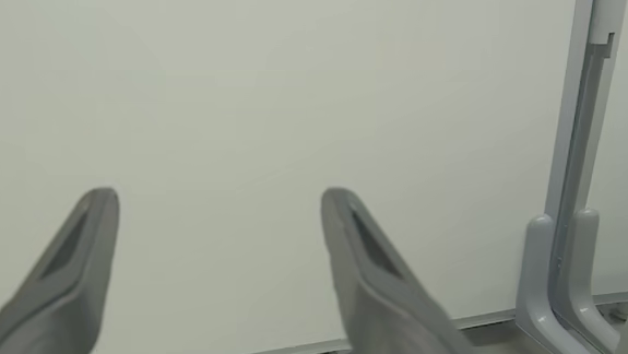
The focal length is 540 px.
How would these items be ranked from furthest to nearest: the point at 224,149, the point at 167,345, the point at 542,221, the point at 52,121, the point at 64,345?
the point at 542,221 > the point at 167,345 > the point at 224,149 > the point at 52,121 > the point at 64,345

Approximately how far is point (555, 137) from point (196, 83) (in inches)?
20.11

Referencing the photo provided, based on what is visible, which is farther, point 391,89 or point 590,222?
point 590,222

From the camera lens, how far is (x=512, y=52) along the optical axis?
731 mm

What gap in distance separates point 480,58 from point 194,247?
44.4 centimetres

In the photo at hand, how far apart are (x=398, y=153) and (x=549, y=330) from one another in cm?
38.1

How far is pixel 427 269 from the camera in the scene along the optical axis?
0.814m

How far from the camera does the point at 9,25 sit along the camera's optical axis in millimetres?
535

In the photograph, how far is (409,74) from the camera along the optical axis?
0.697 m

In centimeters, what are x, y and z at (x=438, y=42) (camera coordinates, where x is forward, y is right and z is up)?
(69.3, 15.5, 17.1)

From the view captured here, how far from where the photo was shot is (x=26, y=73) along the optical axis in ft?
1.828

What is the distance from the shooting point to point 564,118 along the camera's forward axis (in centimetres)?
79.1

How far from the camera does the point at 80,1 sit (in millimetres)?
550

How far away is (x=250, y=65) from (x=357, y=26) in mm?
138

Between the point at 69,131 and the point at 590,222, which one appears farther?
the point at 590,222

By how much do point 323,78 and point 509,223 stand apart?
369 millimetres

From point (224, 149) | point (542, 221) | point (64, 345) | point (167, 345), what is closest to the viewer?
point (64, 345)

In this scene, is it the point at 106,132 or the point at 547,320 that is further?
the point at 547,320

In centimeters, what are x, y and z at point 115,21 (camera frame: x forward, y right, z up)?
(56.8, -22.1, 17.6)

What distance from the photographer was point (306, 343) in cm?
79.8

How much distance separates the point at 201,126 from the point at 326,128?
0.159 m

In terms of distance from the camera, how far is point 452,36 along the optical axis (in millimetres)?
697

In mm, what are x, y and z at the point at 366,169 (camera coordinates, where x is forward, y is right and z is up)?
(727, 69, 11)
